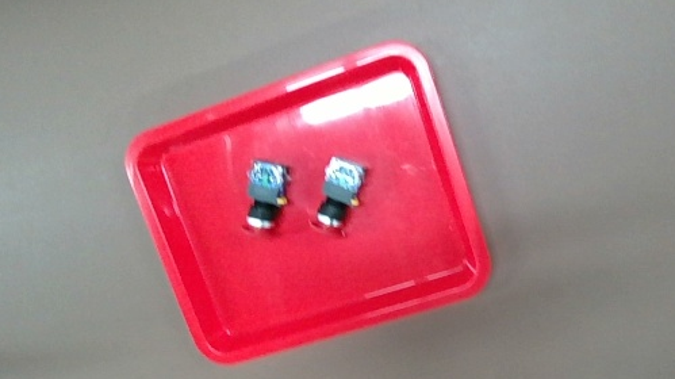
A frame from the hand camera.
Edge to edge, the red tray spans 33.0 centimeters.
The red tray has a depth from the camera of 58.6 centimeters.
